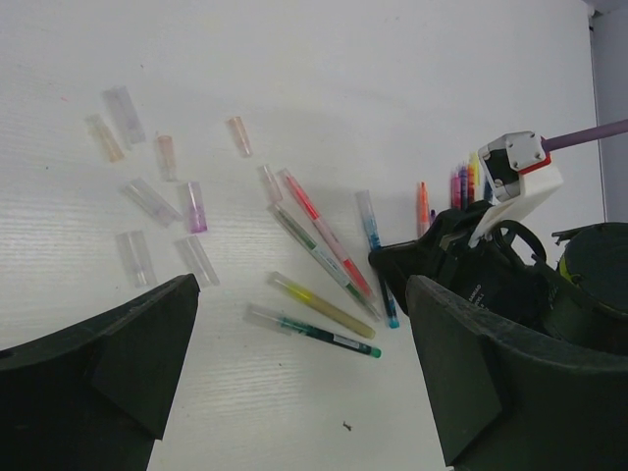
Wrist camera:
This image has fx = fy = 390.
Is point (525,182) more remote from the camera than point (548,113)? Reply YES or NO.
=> NO
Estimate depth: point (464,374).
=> 0.095 m
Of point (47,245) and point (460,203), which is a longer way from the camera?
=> point (460,203)
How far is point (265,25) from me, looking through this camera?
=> 0.345 m
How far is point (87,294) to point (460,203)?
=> 0.385 m
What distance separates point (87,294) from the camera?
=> 0.257 m
